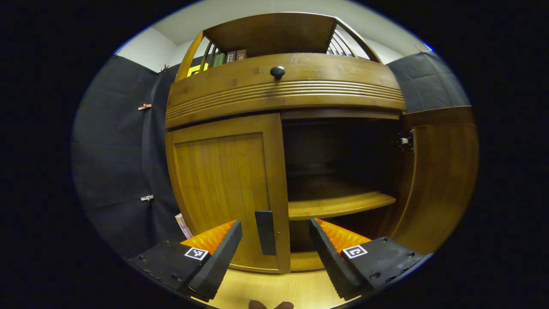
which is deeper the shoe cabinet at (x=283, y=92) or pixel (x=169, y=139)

pixel (x=169, y=139)

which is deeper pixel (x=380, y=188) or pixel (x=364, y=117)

pixel (x=380, y=188)

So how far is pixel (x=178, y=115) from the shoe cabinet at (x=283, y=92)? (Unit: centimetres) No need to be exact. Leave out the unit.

23

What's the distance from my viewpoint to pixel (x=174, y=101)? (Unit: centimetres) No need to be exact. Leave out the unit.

24

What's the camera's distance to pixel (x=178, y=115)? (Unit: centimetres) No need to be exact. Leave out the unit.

24

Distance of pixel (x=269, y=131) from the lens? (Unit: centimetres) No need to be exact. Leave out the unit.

23

